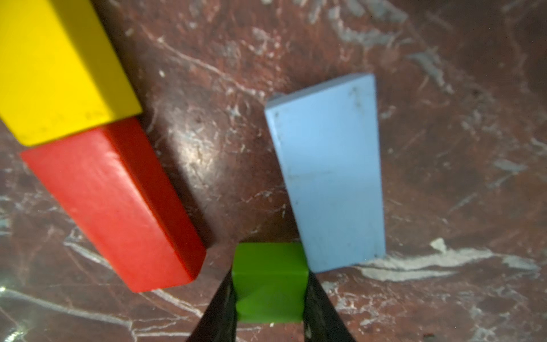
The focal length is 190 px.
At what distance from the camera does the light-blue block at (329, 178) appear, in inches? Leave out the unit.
2.3
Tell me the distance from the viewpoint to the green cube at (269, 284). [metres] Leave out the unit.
0.078
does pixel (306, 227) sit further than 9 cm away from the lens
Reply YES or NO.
NO
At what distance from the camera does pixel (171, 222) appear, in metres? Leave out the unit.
0.071
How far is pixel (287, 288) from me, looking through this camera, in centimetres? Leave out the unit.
7.8
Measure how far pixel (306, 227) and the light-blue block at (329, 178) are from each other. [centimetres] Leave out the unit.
1.9
